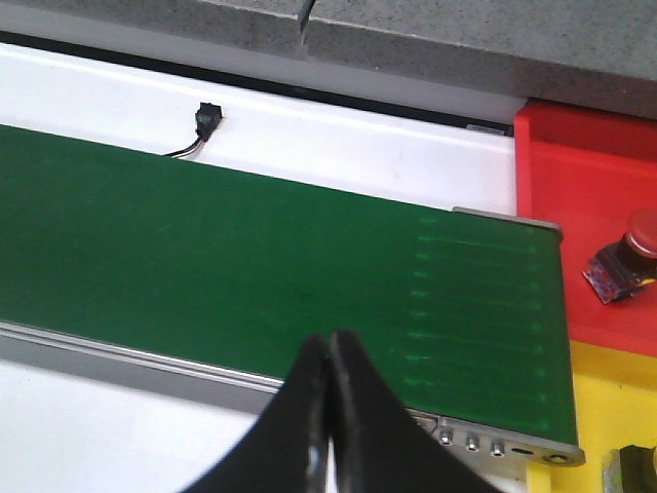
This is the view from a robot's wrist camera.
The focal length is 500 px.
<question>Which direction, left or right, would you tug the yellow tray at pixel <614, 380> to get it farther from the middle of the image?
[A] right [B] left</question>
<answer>A</answer>
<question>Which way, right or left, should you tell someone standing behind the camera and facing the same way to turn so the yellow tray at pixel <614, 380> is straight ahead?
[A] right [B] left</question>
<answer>A</answer>
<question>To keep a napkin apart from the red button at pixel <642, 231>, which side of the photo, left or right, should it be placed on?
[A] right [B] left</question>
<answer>B</answer>
